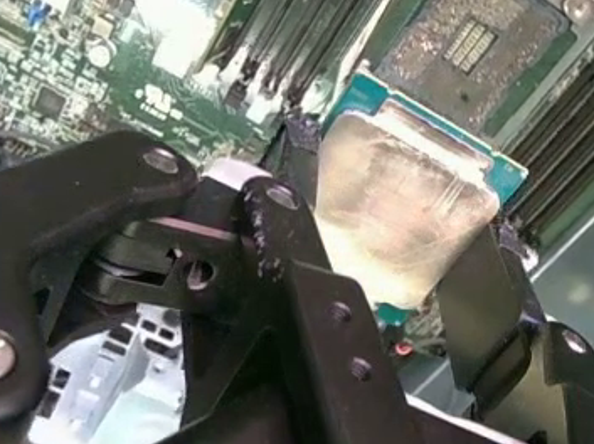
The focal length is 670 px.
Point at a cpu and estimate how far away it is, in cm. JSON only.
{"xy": [394, 206], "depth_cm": 14.1}
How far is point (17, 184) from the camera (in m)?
0.083
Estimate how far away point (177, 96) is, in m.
0.274
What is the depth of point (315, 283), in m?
0.089
